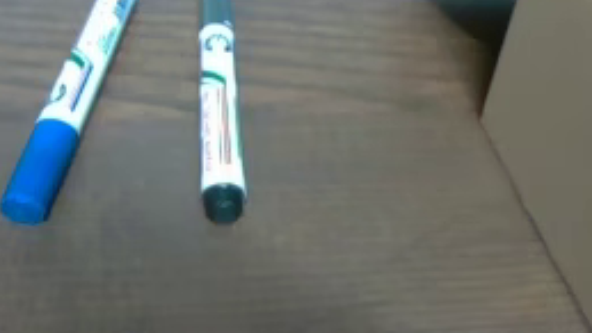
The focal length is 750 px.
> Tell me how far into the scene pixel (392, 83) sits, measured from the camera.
It's 341 mm away.
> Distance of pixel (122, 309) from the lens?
It's roughly 258 mm from the lens.
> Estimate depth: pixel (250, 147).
Depth: 309 mm.
